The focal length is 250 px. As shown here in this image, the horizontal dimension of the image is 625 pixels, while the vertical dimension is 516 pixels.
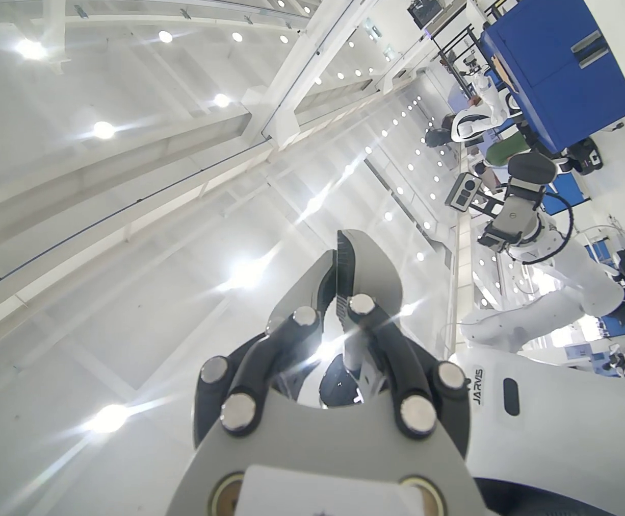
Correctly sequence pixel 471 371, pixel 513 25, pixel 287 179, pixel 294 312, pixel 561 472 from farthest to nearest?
pixel 287 179 → pixel 513 25 → pixel 471 371 → pixel 561 472 → pixel 294 312

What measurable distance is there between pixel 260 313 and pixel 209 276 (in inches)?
40.47

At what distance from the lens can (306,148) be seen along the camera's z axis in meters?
5.783

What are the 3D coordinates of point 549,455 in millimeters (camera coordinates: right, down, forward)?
(345, 291, 317)

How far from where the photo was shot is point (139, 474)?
9.557ft

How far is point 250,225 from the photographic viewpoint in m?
4.564

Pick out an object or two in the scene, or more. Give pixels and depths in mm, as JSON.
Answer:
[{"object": "ceiling", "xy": [297, 244], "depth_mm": 4718}]

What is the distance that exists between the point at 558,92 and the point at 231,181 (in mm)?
4824

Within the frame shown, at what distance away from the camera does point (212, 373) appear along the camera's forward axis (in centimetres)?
7.5

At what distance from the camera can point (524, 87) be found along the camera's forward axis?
955 millimetres

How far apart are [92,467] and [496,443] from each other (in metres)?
4.359

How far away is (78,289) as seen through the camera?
3.386 m

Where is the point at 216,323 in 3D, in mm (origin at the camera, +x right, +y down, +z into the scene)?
(-1421, 1006, 3828)

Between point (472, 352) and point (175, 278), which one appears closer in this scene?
point (472, 352)

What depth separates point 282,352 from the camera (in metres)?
0.081

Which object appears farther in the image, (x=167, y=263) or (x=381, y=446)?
(x=167, y=263)

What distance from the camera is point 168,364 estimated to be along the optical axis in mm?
3459

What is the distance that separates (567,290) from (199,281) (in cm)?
420.5
